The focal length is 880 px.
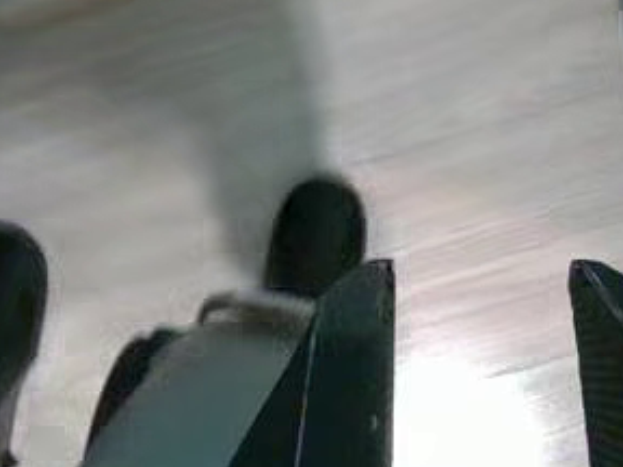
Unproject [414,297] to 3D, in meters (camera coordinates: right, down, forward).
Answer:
(0.077, 0.048, 0.655)

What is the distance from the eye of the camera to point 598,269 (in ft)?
0.329

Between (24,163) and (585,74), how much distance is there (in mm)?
417

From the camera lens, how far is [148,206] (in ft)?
2.166

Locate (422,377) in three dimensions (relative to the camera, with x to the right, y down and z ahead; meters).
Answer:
(0.085, 0.109, 0.664)

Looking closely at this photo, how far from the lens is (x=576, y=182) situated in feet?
2.071

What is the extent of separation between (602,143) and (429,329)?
0.190 m

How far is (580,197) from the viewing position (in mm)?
632

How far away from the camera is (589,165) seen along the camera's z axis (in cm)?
62.8

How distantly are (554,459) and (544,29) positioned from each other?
326 millimetres

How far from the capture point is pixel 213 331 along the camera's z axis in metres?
0.279

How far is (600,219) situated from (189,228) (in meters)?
0.306

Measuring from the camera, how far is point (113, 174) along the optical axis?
65.9cm

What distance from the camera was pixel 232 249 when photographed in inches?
26.04

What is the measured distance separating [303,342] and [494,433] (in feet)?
1.988

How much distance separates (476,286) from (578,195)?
0.102 m

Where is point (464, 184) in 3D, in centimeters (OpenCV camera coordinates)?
(11.3, -3.6, 64.0)

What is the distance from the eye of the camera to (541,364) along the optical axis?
65.3cm
